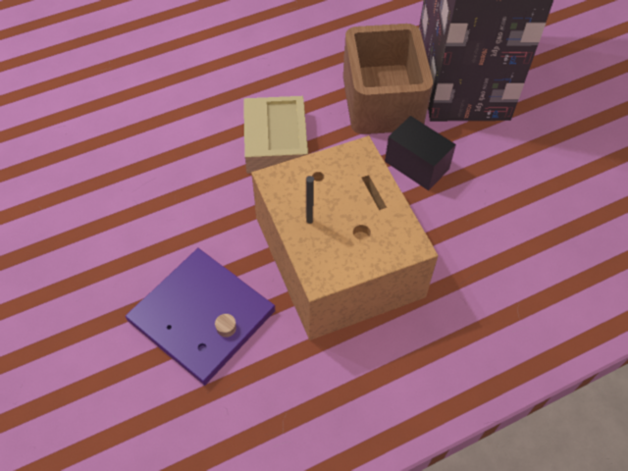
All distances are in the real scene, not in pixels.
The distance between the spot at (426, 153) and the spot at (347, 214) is 11cm.
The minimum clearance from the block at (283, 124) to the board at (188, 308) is 9cm.
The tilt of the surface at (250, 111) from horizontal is 0 deg.
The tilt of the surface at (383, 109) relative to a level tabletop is 90 deg.
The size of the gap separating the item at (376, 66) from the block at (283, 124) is 4cm.
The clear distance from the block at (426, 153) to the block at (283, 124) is 7cm.
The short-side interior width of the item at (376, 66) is 5cm.
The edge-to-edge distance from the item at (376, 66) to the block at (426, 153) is 1cm.
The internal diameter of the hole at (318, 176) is 1cm.
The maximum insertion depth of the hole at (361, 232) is 1cm.
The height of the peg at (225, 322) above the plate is 1cm.
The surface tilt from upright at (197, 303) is 90 deg.
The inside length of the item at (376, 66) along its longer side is 7cm.
